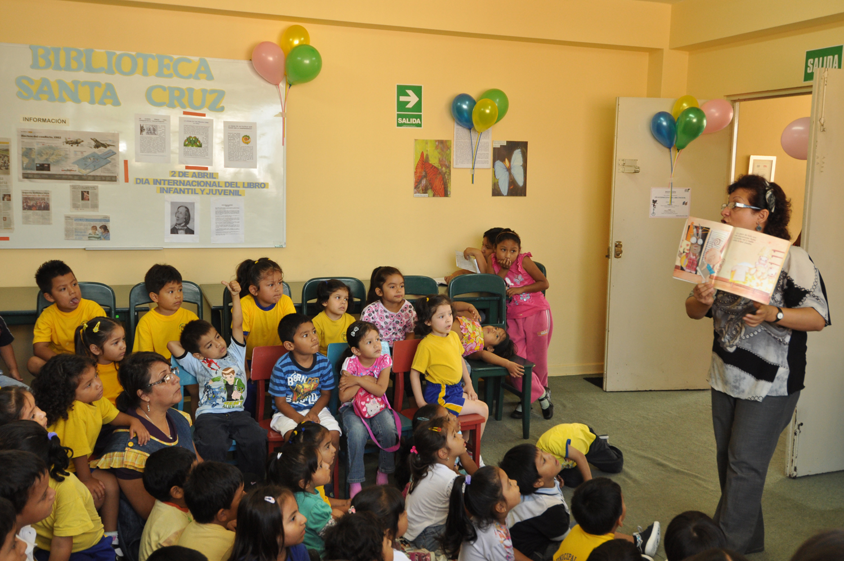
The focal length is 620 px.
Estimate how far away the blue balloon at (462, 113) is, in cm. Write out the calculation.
Edges: (464, 93), (464, 127)
True size ≈ 24.8 cm
Size in the image = 127 − 93 = 34 px
Depth = focal length × true size / size in the image = 620 × 24.8 / 34 = 452.2 cm
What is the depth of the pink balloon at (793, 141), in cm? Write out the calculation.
Edges: (801, 117), (798, 159)
True size ≈ 26.2 cm
Size in the image = √((801 − 798)² + (159 − 117)²) = 42 px
Depth = focal length × true size / size in the image = 620 × 26.2 / 42 = 386.8 cm
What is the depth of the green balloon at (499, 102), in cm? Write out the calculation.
Edges: (485, 91), (503, 117)
True size ≈ 23.2 cm
Size in the image = √((503 − 485)² + (117 − 91)²) = 32 px
Depth = focal length × true size / size in the image = 620 × 23.2 / 32 = 449.5 cm
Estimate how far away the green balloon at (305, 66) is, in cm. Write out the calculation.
Edges: (302, 44), (302, 83)
True size ≈ 25.5 cm
Size in the image = 83 − 44 = 39 px
Depth = focal length × true size / size in the image = 620 × 25.5 / 39 = 405.4 cm
